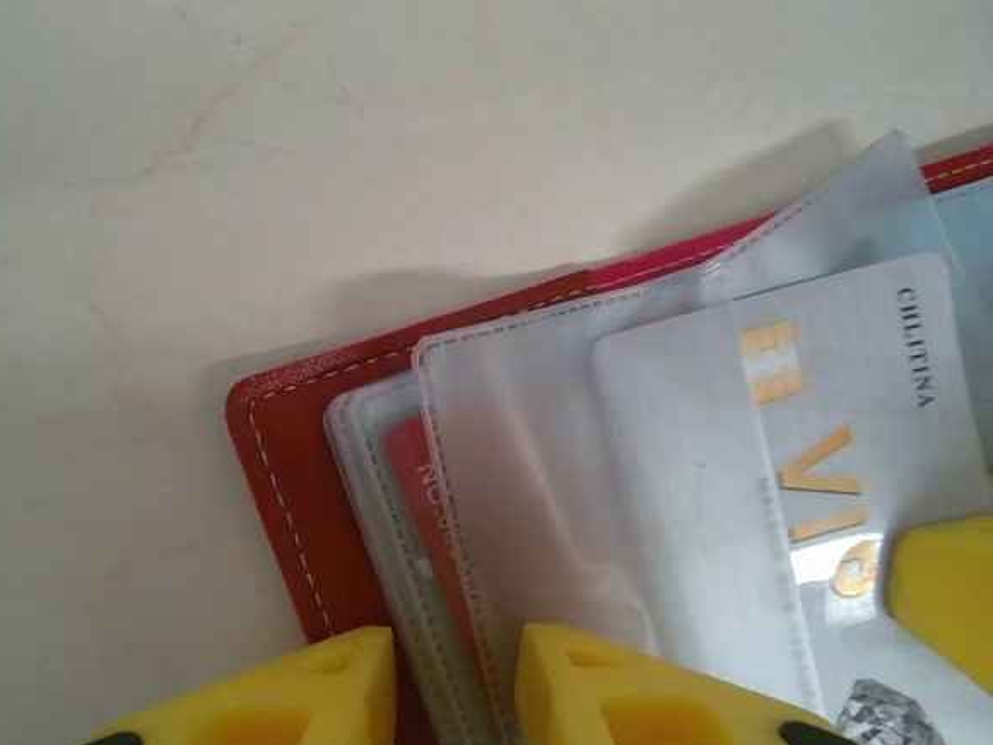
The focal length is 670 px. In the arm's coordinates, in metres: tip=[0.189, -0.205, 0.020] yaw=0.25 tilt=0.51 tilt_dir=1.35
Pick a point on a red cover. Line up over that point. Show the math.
Red cover: at (272, 409)
Where the gripper would land: (456, 657)
Offset right in the image ≈ -0.025 m
Offset up in the image ≈ 0.035 m
Image right, in the arm's axes = (cos(yaw), sin(yaw)) = (cos(0.25), sin(0.25)) = (0.969, 0.247)
Image up, in the arm's axes = (-sin(yaw), cos(yaw)) = (-0.247, 0.969)
Move = offset right × image right + offset up × image up = -0.025 × (0.969, 0.247) + 0.035 × (-0.247, 0.969) = (-0.033, 0.028) m
New position = tip + move = (0.189, -0.205) + (-0.033, 0.028) = (0.156, -0.177) m
Length of the move = √((-0.033)² + 0.028²) = 0.043 m
Already lined up (within 0.02 m)? 0.043 ≥ 0.02, so no
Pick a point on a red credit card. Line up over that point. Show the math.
Red credit card: at (405, 443)
Where the gripper would land: (456, 657)
Offset right in the image ≈ -0.008 m
Offset up in the image ≈ 0.031 m
Image right, in the arm's axes = (cos(yaw), sin(yaw)) = (cos(0.25), sin(0.25)) = (0.969, 0.247)
Image up, in the arm's axes = (-sin(yaw), cos(yaw)) = (-0.247, 0.969)
Move = offset right × image right + offset up × image up = -0.008 × (0.969, 0.247) + 0.031 × (-0.247, 0.969) = (-0.015, 0.028) m
New position = tip + move = (0.189, -0.205) + (-0.015, 0.028) = (0.174, -0.177) m
Length of the move = √((-0.015)² + 0.028²) = 0.032 m
Already lined up (within 0.02 m)? 0.032 ≥ 0.02, so no
